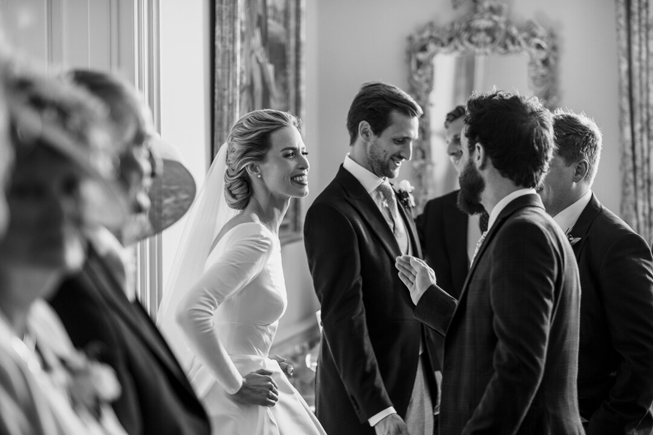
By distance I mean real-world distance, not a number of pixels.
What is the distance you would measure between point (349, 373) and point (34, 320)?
5.41ft

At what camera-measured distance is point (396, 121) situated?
120 inches

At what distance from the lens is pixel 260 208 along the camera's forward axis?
8.18ft

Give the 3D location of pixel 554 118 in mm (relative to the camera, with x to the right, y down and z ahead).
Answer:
(835, -364, 2736)

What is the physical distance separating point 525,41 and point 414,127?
4.60 meters

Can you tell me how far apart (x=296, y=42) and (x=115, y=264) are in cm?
542

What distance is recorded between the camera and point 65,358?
3.43ft

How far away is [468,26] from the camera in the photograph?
7281 millimetres

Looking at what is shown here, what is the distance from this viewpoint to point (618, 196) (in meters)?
7.18

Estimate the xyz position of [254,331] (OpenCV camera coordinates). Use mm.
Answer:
(-225, 356, 2324)

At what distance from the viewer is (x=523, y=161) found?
2074 millimetres

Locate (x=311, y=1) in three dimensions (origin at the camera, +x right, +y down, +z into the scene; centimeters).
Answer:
(-15, -217, 750)

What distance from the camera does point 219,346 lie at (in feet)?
6.76

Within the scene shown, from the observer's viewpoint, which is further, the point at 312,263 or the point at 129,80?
the point at 129,80

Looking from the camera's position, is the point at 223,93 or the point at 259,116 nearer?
the point at 259,116

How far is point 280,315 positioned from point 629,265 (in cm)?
112

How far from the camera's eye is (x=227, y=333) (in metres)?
2.30

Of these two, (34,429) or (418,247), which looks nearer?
(34,429)

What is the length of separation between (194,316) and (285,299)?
0.44 metres

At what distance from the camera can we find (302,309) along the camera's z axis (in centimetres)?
707

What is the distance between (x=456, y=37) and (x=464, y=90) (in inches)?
21.1

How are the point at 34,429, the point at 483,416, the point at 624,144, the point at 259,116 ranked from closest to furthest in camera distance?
the point at 34,429 < the point at 483,416 < the point at 259,116 < the point at 624,144

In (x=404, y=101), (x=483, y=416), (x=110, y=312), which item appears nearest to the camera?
(x=110, y=312)
